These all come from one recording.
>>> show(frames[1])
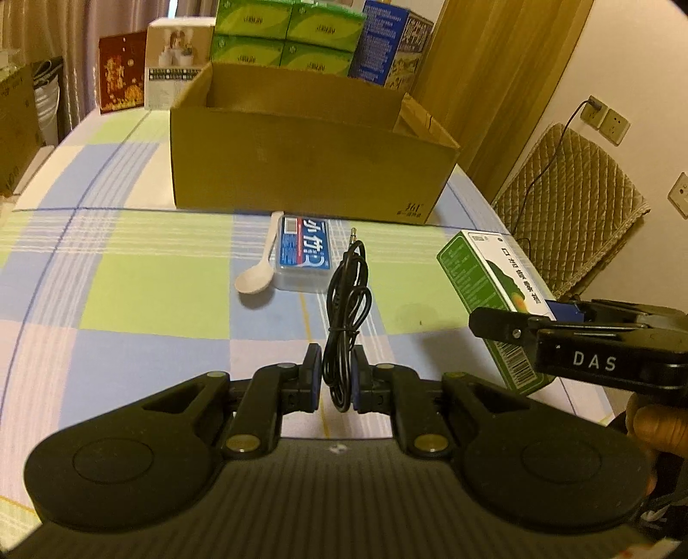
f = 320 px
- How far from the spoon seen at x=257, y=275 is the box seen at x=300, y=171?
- 12.6 cm.
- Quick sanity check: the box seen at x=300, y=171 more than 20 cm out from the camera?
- Yes.
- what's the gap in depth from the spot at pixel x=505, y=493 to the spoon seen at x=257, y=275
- 26.5 cm.
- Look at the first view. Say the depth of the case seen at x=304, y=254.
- 30.7 cm.
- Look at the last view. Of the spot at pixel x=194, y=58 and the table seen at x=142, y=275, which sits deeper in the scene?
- The spot at pixel x=194, y=58.
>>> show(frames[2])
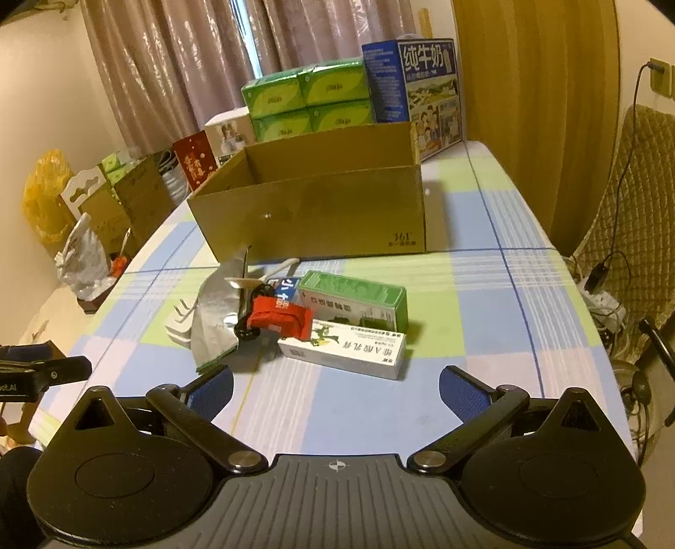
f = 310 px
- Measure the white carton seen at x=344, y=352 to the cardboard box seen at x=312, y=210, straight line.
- 19.7 cm.
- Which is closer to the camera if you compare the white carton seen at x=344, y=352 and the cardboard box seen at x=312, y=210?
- The white carton.
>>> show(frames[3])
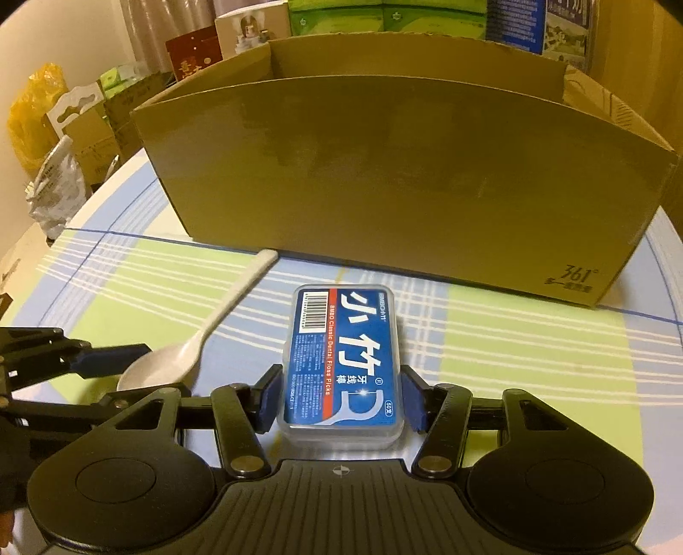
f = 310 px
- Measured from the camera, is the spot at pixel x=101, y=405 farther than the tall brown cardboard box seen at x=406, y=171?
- No.
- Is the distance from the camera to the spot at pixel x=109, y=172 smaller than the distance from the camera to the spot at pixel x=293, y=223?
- No.
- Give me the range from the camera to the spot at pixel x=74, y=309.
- 22.6 cm.
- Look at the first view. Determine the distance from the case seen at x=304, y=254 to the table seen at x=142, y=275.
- 16.5 cm.
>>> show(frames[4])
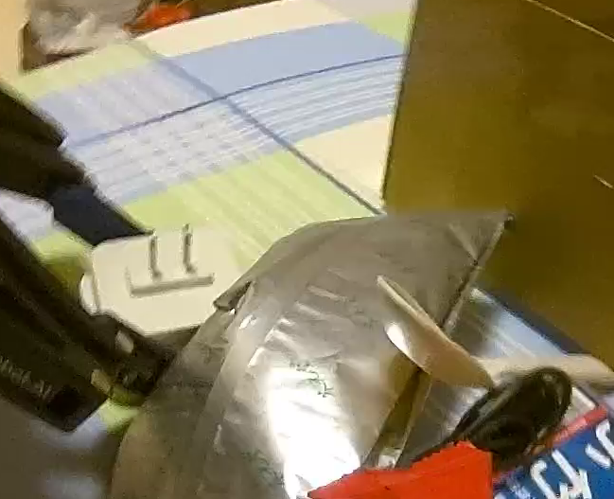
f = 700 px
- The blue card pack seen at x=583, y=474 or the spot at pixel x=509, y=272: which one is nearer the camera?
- The blue card pack seen at x=583, y=474.
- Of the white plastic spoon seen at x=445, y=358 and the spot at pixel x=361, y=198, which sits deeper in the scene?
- The spot at pixel x=361, y=198.
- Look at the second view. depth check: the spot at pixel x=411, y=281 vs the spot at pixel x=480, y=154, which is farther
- The spot at pixel x=480, y=154.
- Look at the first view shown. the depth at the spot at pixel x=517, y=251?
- 48.3 cm.
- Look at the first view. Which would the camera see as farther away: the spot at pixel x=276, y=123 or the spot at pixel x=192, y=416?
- The spot at pixel x=276, y=123.
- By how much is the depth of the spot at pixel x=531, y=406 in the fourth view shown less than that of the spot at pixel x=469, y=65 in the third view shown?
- 4.4 cm.
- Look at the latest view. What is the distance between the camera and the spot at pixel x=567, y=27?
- 23.8 cm.
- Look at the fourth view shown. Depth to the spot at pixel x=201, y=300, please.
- 24.3 cm.
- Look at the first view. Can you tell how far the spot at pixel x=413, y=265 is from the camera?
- 38.5 cm.
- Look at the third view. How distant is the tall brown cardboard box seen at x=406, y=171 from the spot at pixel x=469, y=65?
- 21.2 cm.
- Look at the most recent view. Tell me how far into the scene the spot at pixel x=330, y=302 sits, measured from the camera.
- 22.0 cm.
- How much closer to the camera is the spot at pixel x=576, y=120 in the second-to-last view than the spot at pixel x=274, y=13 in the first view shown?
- 31.8 cm.
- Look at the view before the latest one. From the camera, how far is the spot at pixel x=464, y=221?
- 16.3 cm.
